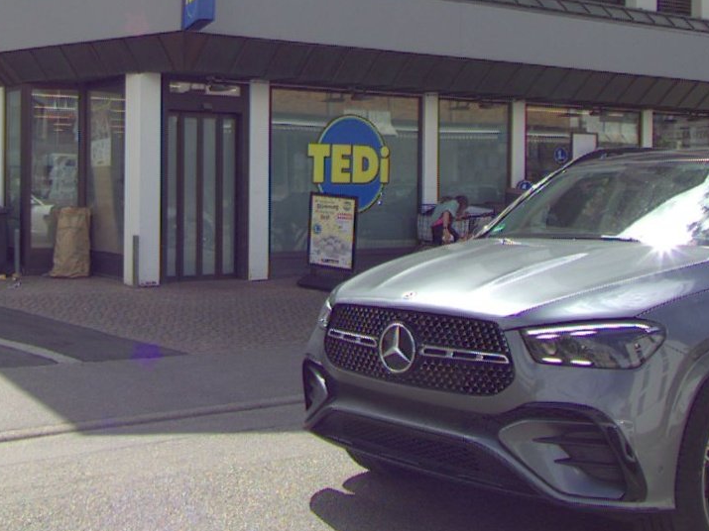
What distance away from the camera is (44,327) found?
872cm

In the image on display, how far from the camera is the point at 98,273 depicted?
12004 mm

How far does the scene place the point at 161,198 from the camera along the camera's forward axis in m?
12.1

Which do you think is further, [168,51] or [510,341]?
[168,51]

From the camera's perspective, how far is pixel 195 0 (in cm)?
1001

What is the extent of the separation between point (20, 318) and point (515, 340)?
5567mm

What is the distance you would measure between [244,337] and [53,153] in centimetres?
503

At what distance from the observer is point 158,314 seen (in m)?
9.84

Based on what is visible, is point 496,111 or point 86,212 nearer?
point 86,212

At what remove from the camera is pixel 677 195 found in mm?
7106

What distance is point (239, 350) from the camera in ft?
28.6

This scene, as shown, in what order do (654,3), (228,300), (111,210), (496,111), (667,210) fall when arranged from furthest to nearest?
(654,3) → (496,111) → (111,210) → (228,300) → (667,210)

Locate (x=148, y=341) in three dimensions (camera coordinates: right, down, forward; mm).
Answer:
(-1839, 663, 8636)

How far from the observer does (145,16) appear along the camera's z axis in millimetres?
10786

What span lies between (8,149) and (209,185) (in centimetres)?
306

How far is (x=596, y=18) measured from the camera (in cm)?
1560

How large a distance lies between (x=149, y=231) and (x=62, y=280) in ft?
4.02

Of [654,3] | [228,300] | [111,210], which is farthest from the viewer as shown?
[654,3]

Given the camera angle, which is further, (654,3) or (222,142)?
(654,3)

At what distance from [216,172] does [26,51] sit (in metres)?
2.91

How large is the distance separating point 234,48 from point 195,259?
2.70 m

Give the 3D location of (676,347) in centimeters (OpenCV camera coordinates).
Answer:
(131, 32, 454)

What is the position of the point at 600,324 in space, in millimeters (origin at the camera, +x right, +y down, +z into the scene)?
(1045, 240, 4690)
